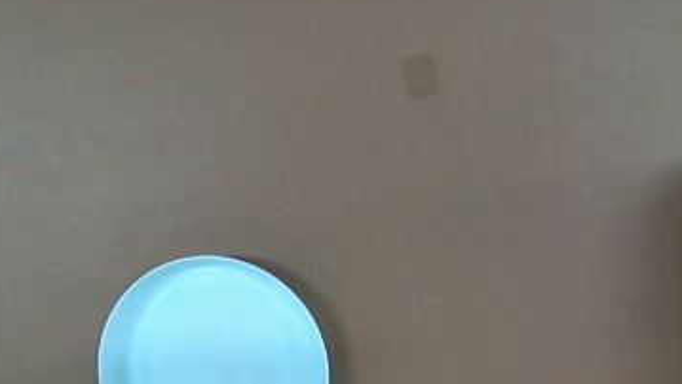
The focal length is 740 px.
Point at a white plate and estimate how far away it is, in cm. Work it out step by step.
Pixel: (209, 329)
Edges: (99, 372), (327, 372)
Size in the image = 327 − 99 = 228 px
Actual size ≈ 18.5 cm
Depth = focal length × actual size ÷ size in the image = 740 × 18.5 ÷ 228 = 60.0 cm
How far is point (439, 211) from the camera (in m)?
0.563
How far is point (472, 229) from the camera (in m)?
0.562
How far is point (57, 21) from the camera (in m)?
0.574
